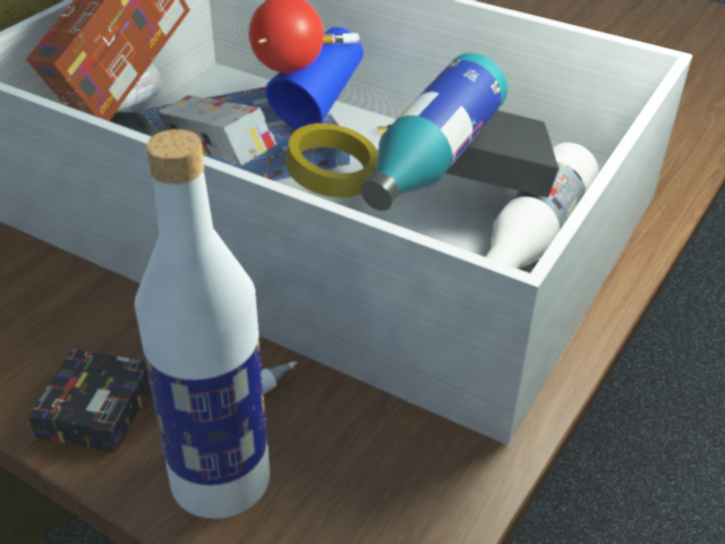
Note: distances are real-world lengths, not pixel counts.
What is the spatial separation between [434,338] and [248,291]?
0.604 feet

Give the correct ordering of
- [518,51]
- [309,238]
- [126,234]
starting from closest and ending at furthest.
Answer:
[309,238] → [126,234] → [518,51]

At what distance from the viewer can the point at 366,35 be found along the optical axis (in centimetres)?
105.9

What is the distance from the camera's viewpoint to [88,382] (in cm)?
73.9

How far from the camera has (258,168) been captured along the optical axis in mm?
984

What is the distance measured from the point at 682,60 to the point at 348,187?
34.8cm

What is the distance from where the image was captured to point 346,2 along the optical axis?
1.048 meters

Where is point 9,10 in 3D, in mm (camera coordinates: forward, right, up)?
(1182, -457, 338)

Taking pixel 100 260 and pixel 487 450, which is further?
pixel 100 260

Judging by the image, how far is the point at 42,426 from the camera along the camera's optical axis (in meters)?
0.718

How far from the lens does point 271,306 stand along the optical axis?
2.586ft

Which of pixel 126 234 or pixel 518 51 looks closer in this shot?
pixel 126 234

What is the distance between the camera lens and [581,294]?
792 mm

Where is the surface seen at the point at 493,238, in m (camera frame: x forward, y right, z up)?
(0.870, 0.125, 0.032)

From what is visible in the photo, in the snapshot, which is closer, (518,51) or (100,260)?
(100,260)

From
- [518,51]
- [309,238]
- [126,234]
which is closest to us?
[309,238]

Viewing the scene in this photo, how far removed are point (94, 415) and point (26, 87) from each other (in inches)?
15.84

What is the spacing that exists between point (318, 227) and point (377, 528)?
23.0cm

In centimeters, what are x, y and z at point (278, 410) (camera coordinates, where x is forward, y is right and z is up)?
(75.5, -7.0, -11.5)

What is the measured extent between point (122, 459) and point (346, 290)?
219 millimetres

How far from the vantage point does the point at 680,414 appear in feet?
6.260

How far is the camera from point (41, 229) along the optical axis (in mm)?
912

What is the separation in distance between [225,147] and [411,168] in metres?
0.195
